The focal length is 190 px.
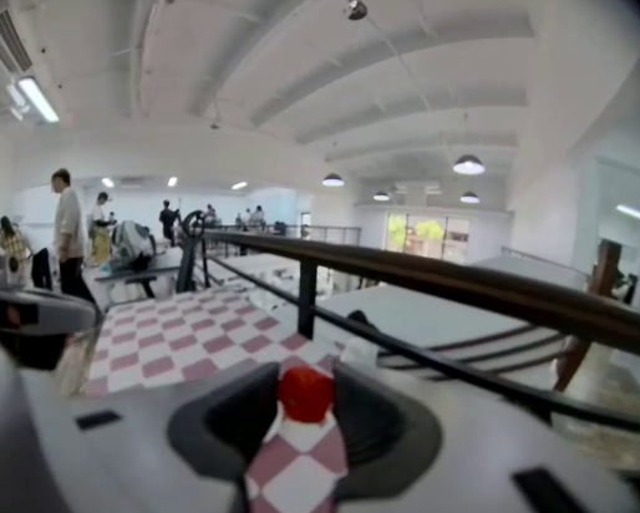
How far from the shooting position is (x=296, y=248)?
62.1 cm

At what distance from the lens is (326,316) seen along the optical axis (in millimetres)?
588

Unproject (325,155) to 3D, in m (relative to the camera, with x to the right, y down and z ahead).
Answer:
(0.206, -3.138, 5.468)

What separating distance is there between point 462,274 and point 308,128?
5322mm

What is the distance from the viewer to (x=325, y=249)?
21.30 inches

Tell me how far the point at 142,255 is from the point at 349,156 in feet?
17.912

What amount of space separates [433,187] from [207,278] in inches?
243.96

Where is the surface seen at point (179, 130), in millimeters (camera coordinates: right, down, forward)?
(-2918, -2808, 3006)

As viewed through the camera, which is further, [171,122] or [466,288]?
[171,122]

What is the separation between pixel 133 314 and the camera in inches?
20.51

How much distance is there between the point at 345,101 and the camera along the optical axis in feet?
10.826

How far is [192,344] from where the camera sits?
434 mm

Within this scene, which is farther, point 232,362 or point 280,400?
point 232,362

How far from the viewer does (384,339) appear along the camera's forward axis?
46.0 cm

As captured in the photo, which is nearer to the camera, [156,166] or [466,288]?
[466,288]

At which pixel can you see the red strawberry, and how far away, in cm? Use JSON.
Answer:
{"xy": [306, 392], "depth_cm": 9.1}

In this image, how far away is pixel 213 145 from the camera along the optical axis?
3.555 m

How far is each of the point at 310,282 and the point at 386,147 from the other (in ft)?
17.268
